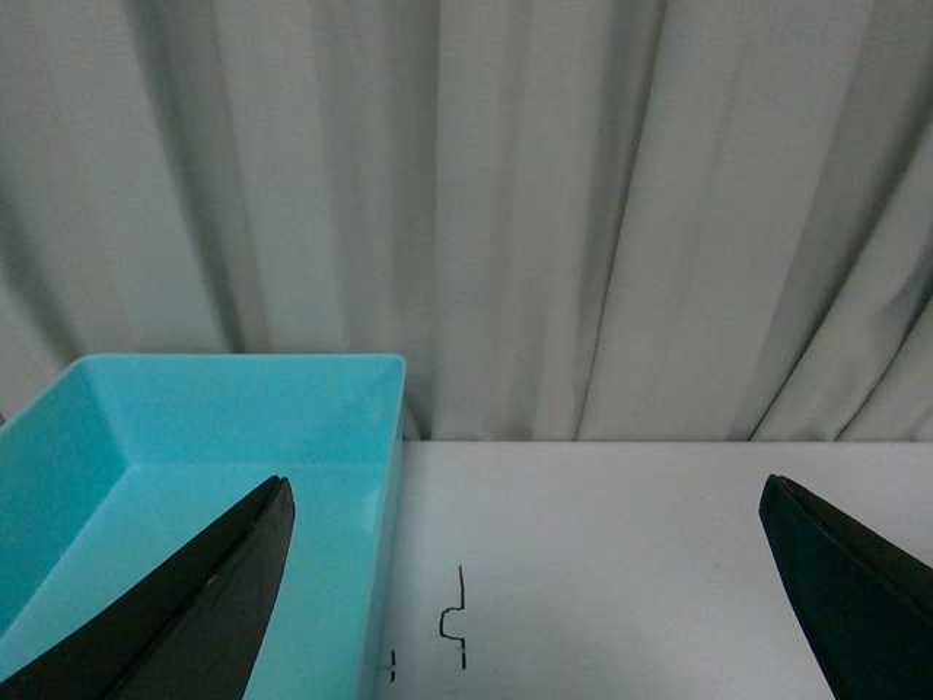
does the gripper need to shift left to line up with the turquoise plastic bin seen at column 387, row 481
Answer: yep
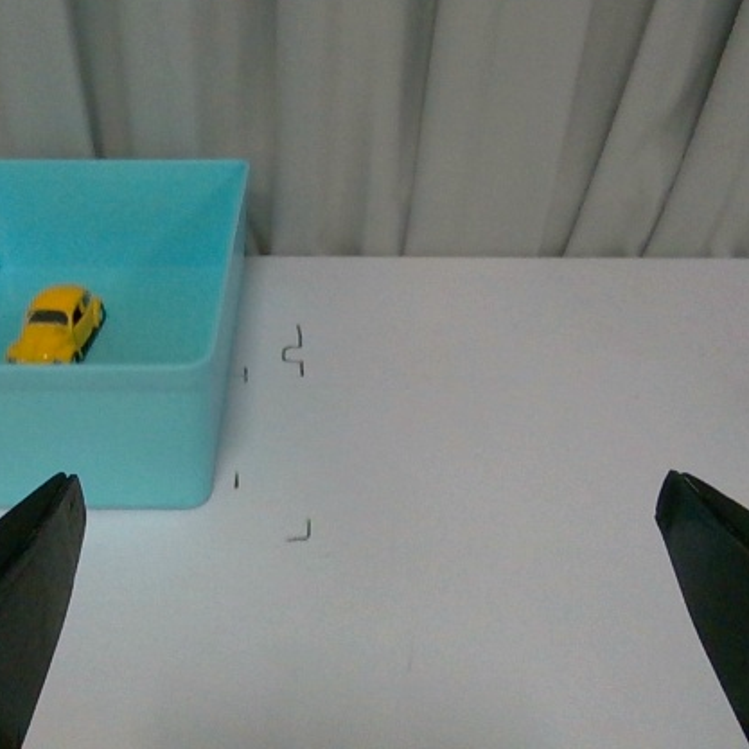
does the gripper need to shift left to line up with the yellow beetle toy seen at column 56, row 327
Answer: yep
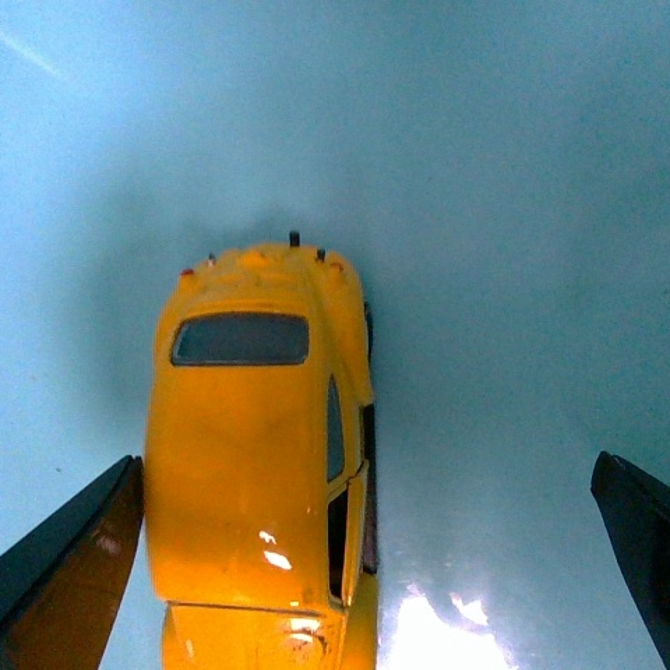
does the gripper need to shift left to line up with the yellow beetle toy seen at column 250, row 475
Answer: yep
